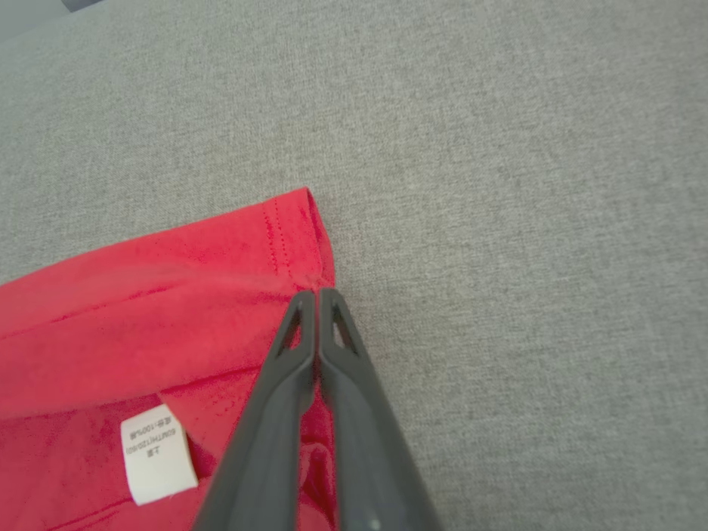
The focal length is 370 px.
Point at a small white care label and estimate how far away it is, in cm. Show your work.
Location: (159, 469)
Edges: (144, 412), (166, 495)
Apparent size = sqrt((166 - 144)^2 + (495 - 412)^2) = 86 px
Actual size: about 3.0 cm
Distance = focal length * actual size / apparent size = 370 * 3.0 / 86 = 12.9 cm
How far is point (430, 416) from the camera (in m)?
0.12
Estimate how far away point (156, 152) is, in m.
0.18
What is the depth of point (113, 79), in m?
0.21
